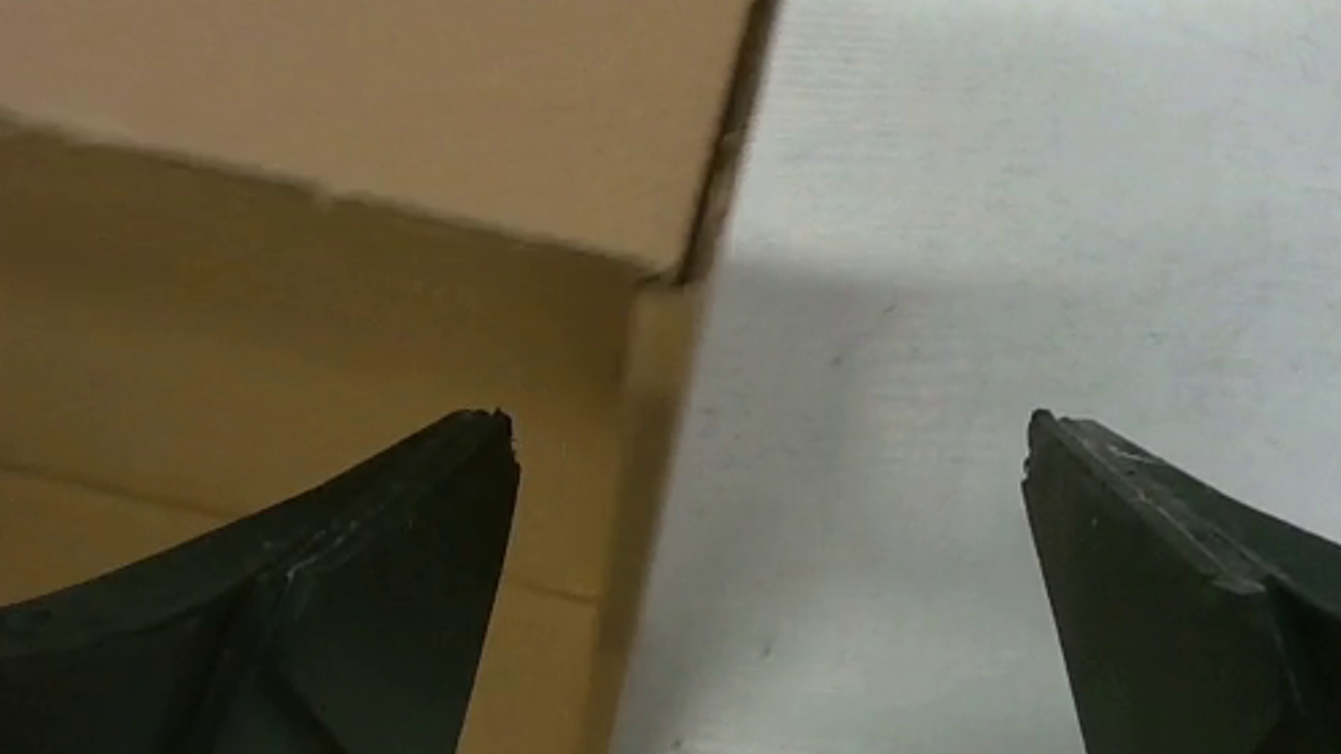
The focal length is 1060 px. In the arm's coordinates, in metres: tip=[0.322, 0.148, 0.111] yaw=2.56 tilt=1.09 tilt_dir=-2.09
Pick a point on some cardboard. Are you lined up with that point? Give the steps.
Cardboard: at (332, 127)
Spot straight below the gripper: (751, 391)
Error right in the image ≈ -0.027 m
Error up in the image ≈ 0.015 m
Image right, in the arm's axes = (cos(yaw), sin(yaw)) = (cos(2.56), sin(2.56)) = (-0.836, 0.549)
Image up, in the arm's axes = (-sin(yaw), cos(yaw)) = (-0.549, -0.836)
Move = error right × image right + error up × image up = -0.027 × (-0.836, 0.549) + 0.015 × (-0.549, -0.836) = (0.014, -0.027) m
Goal = tip + move = (0.322, 0.148) + (0.014, -0.027) = (0.336, 0.121) m
Distance to move = √(0.014² + (-0.027)²) = 0.030 m
Lined up (within 0.02 m)? 0.030 ≥ 0.02, so no
